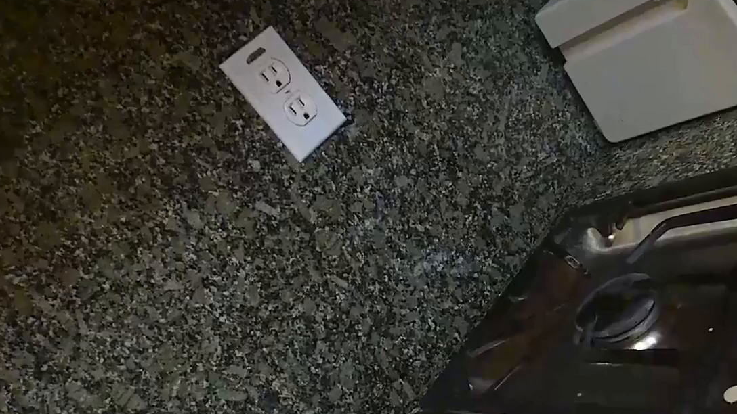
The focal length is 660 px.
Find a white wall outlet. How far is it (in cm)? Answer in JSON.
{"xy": [265, 70], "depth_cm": 59.6}
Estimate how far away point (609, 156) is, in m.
0.765
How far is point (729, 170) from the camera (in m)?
0.506
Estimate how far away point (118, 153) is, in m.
0.532
